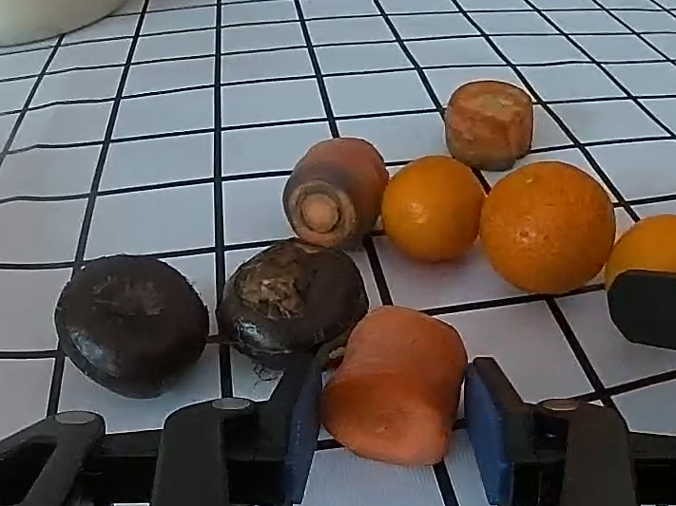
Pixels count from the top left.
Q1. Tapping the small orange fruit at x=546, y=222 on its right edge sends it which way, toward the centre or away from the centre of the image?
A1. Toward the centre

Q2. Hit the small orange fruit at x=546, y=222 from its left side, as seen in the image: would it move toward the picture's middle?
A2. No

